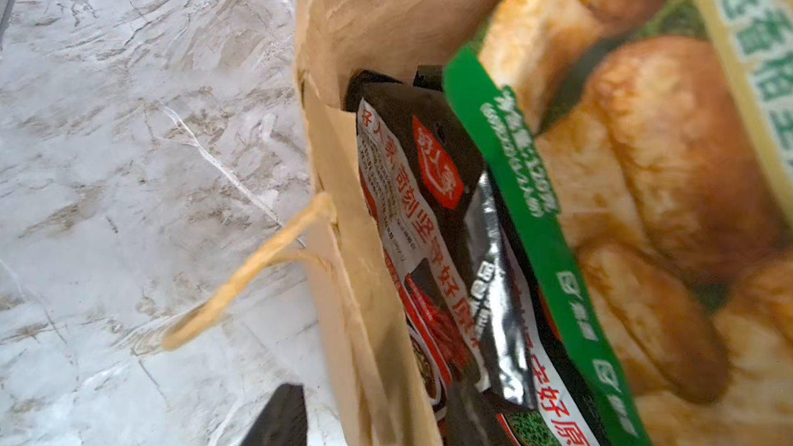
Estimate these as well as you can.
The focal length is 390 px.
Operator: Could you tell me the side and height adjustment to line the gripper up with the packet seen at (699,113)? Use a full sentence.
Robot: Getting the TCP in line with the packet seen at (699,113) takes 6.0 centimeters right and 6.6 centimeters up.
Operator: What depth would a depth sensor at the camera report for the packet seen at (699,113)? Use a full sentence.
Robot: The estimated depth of the packet seen at (699,113) from the camera is 7.2 centimeters.
